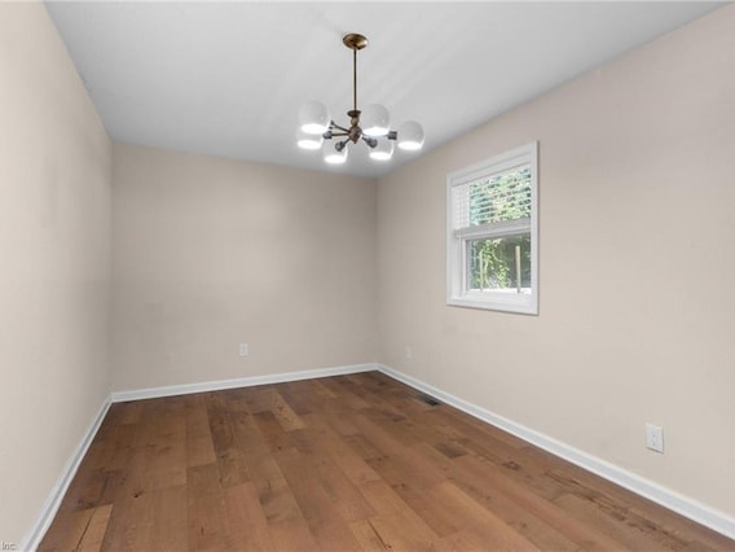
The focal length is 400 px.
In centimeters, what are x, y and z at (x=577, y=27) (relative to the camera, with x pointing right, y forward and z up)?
(106, 197, 125)

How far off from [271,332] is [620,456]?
338 centimetres

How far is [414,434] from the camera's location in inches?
116

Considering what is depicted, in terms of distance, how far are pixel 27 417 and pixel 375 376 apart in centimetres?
333

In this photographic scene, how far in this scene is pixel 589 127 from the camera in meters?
2.39

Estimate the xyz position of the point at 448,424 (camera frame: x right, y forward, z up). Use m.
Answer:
(0.64, 3.13, -1.17)

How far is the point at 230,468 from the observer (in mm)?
2470

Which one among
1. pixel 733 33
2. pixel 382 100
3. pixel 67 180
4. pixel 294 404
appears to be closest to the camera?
pixel 733 33

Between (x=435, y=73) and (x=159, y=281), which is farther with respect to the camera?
(x=159, y=281)

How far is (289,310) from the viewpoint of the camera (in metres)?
4.56

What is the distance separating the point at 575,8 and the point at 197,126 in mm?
2830

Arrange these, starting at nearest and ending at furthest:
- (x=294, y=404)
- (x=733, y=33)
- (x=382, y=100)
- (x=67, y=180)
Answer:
(x=733, y=33) → (x=67, y=180) → (x=382, y=100) → (x=294, y=404)

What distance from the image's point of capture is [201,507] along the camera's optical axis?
2.07 metres

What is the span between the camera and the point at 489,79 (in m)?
2.51

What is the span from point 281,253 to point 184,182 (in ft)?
3.89

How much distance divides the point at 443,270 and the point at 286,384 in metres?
2.09

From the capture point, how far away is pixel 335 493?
217 cm

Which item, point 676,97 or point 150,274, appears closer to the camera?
point 676,97

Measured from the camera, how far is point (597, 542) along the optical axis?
5.62 ft

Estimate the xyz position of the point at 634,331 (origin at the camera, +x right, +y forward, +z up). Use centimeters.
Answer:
(147, 214, -30)

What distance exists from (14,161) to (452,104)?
2.48 meters

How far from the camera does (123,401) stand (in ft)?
12.6

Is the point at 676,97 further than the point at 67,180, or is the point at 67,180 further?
the point at 67,180
